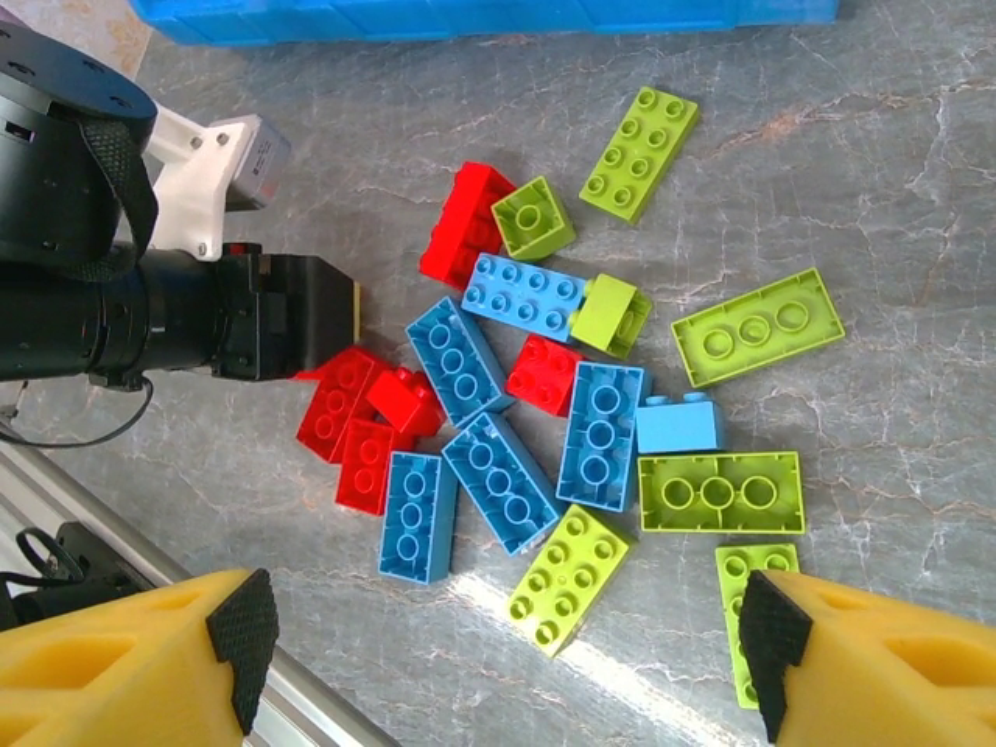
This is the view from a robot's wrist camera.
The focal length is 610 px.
**Would the centre of the photo get closer to the green bricks near (757, 322) if the green bricks near (757, 322) were nudged slightly leftward?**
Yes

**If the photo were rotated 90 degrees clockwise, would the green bricks near (757, 322) appear below or above the blue bricks near (599, 436)?**
Below

